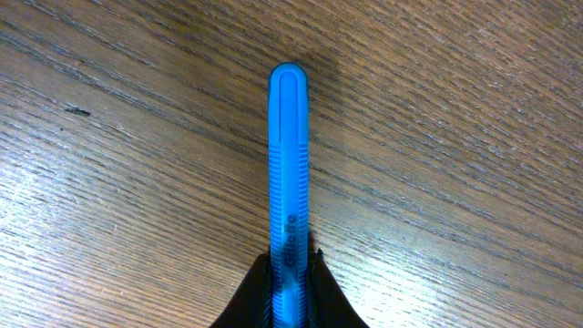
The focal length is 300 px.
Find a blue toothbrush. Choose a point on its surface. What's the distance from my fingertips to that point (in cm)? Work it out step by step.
Where the fingertips would meet: at (289, 269), depth ≈ 9.5 cm
Blue toothbrush: at (288, 78), depth ≈ 7.5 cm
Forward = object depth − fingertip depth = 7.5 − 9.5 = -2.0 cm
Right of the fingertips ≈ 0.0 cm
Down from the fingertips ≈ -5.6 cm
Distance = √(forward² + right² + down²) = √((-2.0)² + 0.0² + (-5.6)²) = 5.9 cm
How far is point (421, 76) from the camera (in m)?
0.09
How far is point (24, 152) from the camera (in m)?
0.08
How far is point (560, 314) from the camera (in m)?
0.11
